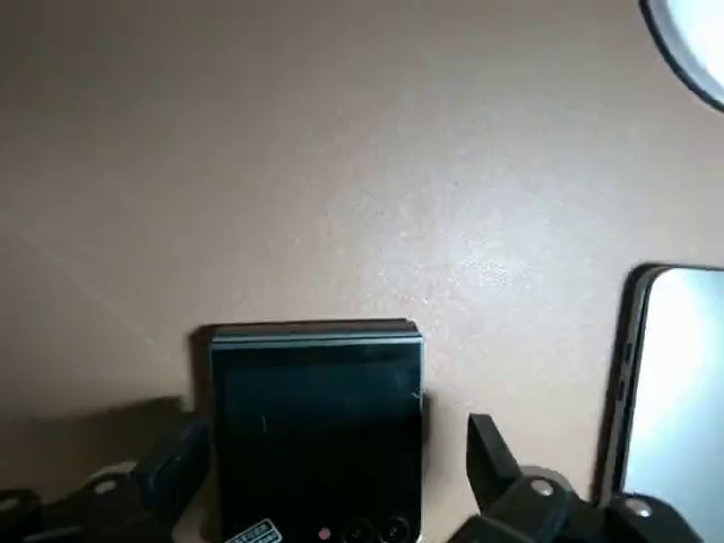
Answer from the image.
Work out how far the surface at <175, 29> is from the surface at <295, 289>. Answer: I get 3.8in.
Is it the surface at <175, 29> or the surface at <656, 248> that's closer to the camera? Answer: The surface at <175, 29> is nearer.
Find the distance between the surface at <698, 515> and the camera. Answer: Depth: 6.8in.
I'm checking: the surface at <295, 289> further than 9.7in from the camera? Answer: nope
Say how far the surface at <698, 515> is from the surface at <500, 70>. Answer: About 7.4in apart.
